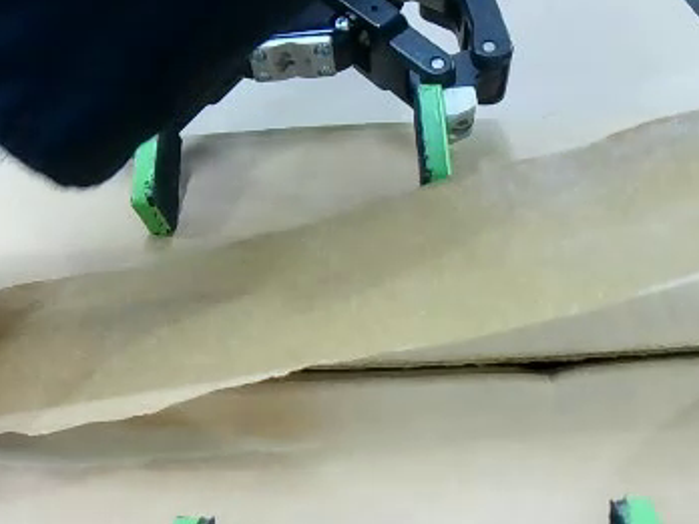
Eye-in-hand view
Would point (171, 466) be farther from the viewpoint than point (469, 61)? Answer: no
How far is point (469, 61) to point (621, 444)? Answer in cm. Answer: approx 13.7 cm
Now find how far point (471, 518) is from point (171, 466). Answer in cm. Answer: approx 7.2 cm
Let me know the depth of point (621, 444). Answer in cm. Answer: I'd estimate 15.4 cm.
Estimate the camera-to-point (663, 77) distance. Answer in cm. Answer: 50.3 cm or so.
